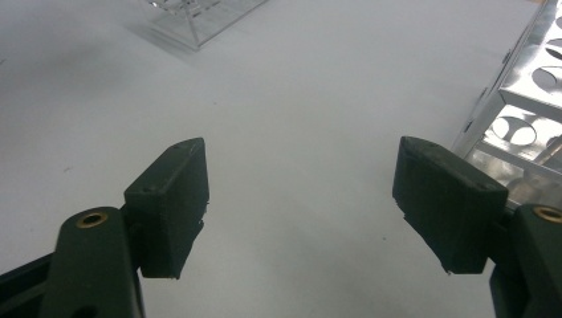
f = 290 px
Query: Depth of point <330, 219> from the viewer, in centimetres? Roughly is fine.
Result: ~17 cm.
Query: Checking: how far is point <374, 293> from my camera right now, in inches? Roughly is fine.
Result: ~6 in.
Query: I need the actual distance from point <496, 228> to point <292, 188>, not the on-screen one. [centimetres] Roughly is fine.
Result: ~12 cm.
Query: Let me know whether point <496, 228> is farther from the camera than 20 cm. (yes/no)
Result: No.
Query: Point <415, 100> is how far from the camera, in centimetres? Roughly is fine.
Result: ~22 cm.
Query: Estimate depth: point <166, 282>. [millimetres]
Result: ~150 mm.
